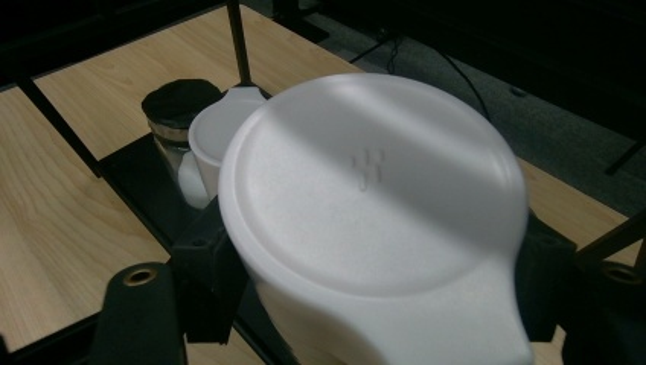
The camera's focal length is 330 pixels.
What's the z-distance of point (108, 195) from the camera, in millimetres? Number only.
328

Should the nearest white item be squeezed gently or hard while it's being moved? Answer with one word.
Gently

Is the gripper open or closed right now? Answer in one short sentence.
The gripper is closed around an object.

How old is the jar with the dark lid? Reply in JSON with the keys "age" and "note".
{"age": null, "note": "The age can't be told from a photo."}

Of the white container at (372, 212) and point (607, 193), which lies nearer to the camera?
white container at (372, 212)

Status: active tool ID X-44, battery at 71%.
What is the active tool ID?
It's X-44.

